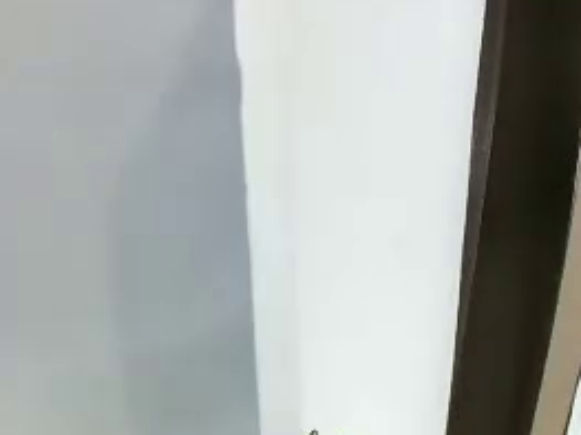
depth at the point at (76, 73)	17.2 centimetres
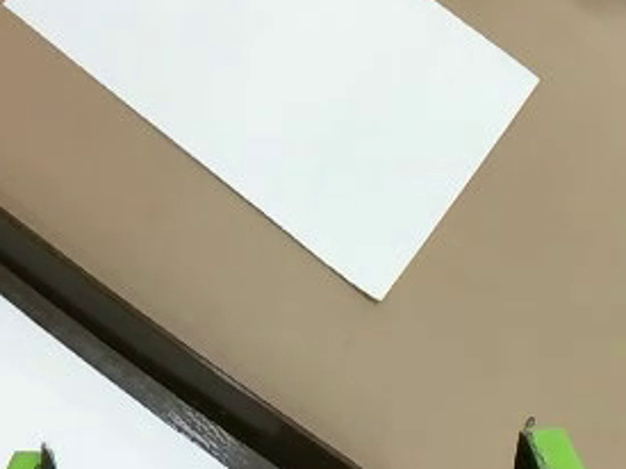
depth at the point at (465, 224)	50.4 centimetres
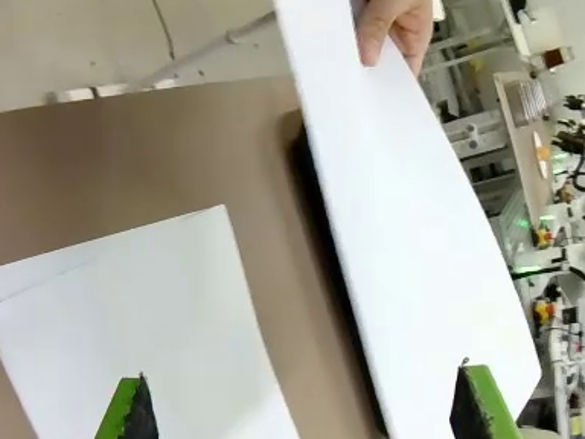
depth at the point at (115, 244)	35.0 centimetres
